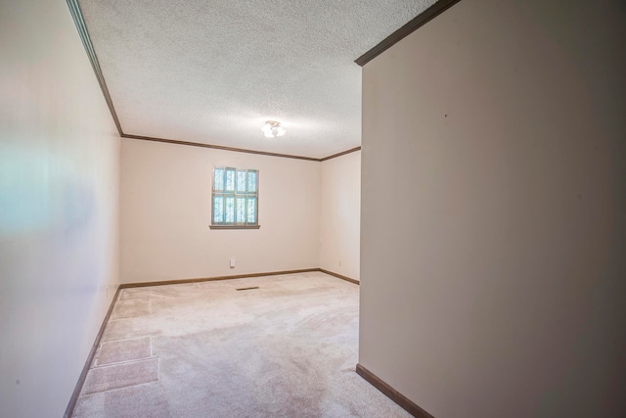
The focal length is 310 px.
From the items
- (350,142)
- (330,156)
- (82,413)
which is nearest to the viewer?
(82,413)

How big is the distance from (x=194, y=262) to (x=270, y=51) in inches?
157

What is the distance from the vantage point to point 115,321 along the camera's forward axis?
3.33 meters

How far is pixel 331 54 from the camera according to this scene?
2314mm

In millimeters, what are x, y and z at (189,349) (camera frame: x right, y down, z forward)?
(-1064, 1211, 2695)

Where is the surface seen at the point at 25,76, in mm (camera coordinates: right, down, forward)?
(-1036, -476, 1131)

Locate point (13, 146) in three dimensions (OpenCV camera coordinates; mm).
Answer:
(-982, -205, 1027)

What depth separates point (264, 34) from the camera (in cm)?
208

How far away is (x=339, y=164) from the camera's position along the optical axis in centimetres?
595

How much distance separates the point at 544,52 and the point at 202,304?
405cm

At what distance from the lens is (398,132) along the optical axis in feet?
6.67

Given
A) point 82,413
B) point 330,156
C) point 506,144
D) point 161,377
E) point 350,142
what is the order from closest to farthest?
point 506,144
point 82,413
point 161,377
point 350,142
point 330,156

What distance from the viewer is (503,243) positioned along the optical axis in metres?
1.44

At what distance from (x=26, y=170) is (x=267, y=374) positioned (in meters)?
1.91

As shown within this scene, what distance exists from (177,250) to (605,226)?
523cm

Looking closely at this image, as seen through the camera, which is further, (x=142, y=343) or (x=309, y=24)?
(x=142, y=343)

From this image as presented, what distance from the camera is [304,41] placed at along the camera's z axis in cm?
215

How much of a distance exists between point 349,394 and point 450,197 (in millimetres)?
1421

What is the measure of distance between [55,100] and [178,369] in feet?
6.35

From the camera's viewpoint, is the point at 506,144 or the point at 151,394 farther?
the point at 151,394

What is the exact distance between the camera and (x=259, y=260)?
588cm

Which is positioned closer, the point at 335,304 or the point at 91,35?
the point at 91,35

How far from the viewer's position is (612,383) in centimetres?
110
